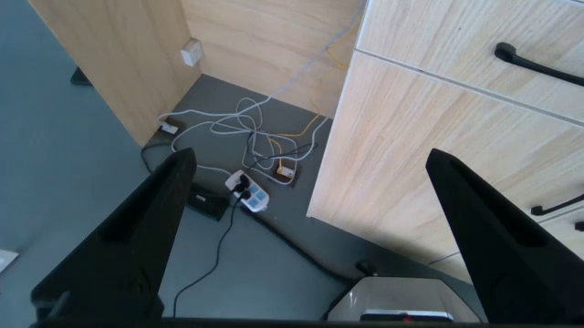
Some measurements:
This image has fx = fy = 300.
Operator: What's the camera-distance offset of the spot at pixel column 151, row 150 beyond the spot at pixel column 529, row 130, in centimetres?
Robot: 69.6 cm
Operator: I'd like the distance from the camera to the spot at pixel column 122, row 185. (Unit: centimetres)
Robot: 107.0 cm
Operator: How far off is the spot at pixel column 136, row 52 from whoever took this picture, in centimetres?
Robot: 94.1 cm
